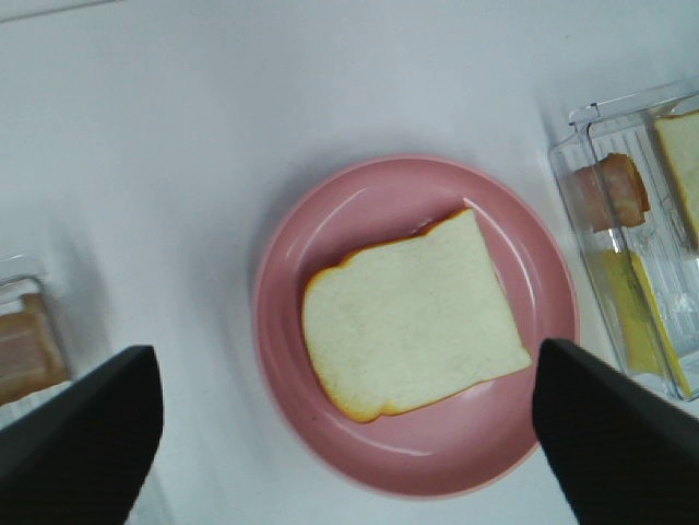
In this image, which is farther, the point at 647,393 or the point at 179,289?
the point at 179,289

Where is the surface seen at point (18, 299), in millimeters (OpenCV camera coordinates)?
(-183, 34, 303)

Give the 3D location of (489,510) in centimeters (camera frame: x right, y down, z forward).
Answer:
(9.3, 17.8, 35.6)

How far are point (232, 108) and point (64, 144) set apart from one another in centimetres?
10.1

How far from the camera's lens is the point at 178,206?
33.6cm

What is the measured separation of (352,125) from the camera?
1.193 ft

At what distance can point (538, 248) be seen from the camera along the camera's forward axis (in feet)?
1.165

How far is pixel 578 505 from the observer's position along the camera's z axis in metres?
0.104

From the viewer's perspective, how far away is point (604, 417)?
9.4cm

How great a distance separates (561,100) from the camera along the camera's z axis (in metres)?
0.397

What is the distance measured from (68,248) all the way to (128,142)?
73mm

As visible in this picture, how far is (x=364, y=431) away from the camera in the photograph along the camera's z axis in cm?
33.2

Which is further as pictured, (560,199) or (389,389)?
(560,199)

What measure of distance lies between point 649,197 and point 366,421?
263mm

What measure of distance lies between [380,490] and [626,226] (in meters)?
0.214

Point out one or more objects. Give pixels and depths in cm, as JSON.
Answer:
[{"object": "bread", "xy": [410, 317], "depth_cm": 32.7}, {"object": "plate", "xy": [329, 209], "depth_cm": 33.8}]

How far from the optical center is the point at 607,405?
93 millimetres
